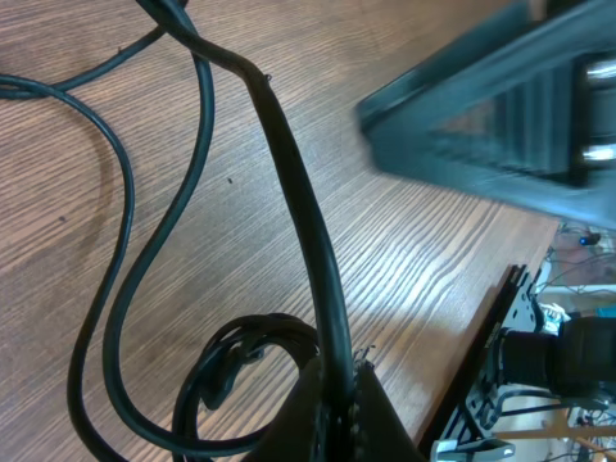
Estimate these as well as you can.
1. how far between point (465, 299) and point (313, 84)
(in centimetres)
The distance is about 30.8 cm.
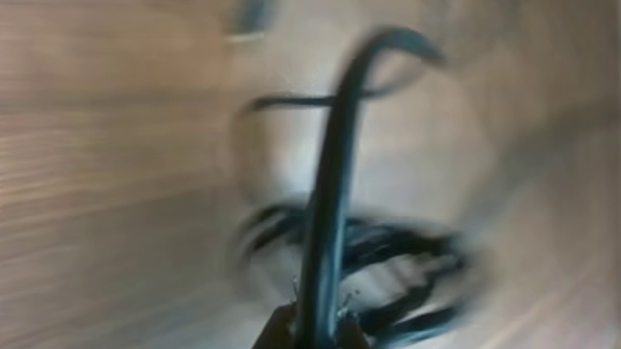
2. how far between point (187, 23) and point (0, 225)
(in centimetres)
The distance is about 14.3 cm.
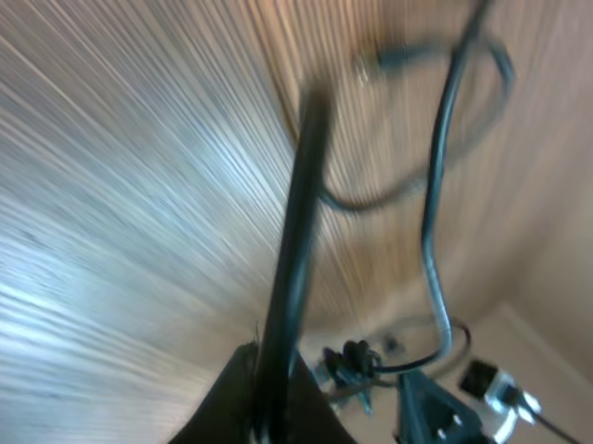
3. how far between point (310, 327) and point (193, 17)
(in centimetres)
The distance is about 26.3 cm.
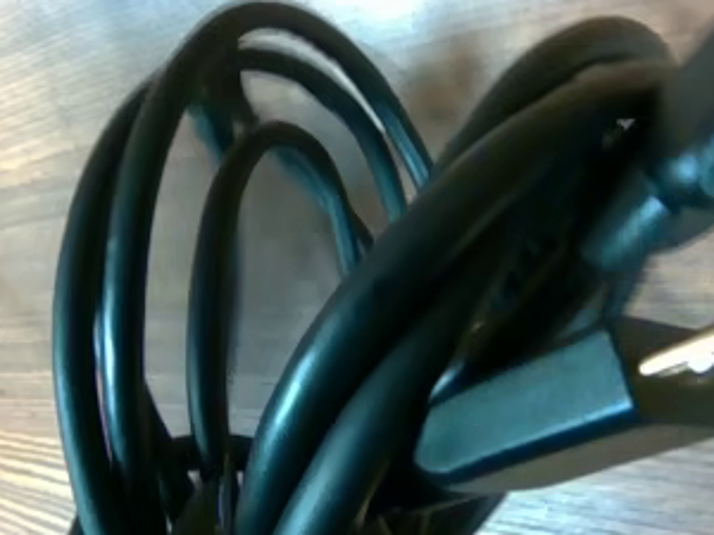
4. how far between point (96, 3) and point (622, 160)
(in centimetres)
The distance is about 22.7 cm.
